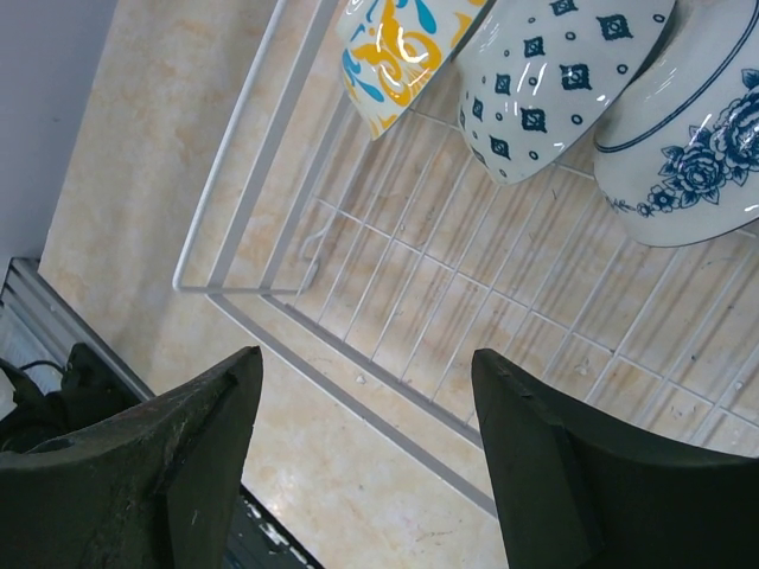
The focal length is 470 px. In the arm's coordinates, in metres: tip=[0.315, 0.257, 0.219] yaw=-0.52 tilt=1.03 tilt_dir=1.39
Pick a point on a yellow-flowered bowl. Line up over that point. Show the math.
Yellow-flowered bowl: pixel (399, 42)
Going straight down, the gripper lands at: (509, 335)
Error right in the image ~ -0.021 m
Error up in the image ~ 0.145 m
Image right, in the arm's axes = (cos(yaw), sin(yaw)) = (cos(-0.52), sin(-0.52)) = (0.868, -0.497)
Image up, in the arm's axes = (-sin(yaw), cos(yaw)) = (0.497, 0.868)
Move = error right * image right + error up * image up = -0.021 * (0.868, -0.497) + 0.145 * (0.497, 0.868) = (0.054, 0.136) m
Target = tip + move = (0.315, 0.257) + (0.054, 0.136) = (0.369, 0.393) m
Distance to move = sqrt(0.054**2 + 0.136**2) = 0.146 m
Lined up before moving (within 0.02 m)? 0.146 >= 0.02, so no
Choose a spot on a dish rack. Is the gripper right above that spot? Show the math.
Dish rack: pixel (534, 269)
Going straight down, the gripper lands at: (509, 335)
Error right in the image ~ 0.018 m
Error up in the image ~ 0.045 m
Image right, in the arm's axes = (cos(yaw), sin(yaw)) = (cos(-0.52), sin(-0.52)) = (0.868, -0.497)
Image up, in the arm's axes = (-sin(yaw), cos(yaw)) = (0.497, 0.868)
Move = error right * image right + error up * image up = 0.018 * (0.868, -0.497) + 0.045 * (0.497, 0.868) = (0.038, 0.030) m
Target = tip + move = (0.315, 0.257) + (0.038, 0.030) = (0.353, 0.287) m
Distance to move = sqrt(0.038**2 + 0.030**2) = 0.048 m
Lined up (within 0.02 m)? 0.048 >= 0.02, so no
